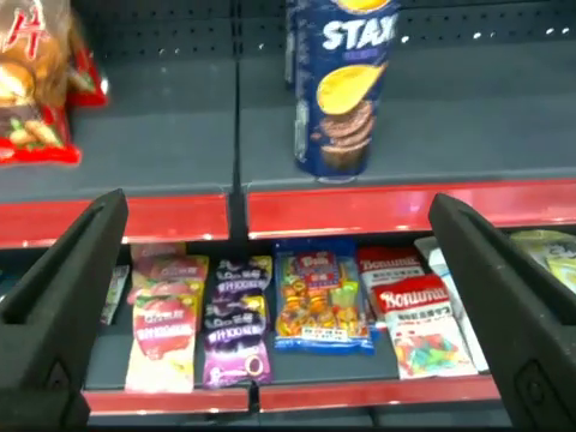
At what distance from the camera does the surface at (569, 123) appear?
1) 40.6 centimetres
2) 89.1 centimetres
1
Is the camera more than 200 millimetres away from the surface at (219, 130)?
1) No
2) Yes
2
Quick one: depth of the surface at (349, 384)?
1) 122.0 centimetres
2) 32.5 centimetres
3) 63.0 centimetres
3
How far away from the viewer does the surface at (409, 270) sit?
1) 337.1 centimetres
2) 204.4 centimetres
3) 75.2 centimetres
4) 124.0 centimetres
3
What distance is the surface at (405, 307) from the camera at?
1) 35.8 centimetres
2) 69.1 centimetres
2
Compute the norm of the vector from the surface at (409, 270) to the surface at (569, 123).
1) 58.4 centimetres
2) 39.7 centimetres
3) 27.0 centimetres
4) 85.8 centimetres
2
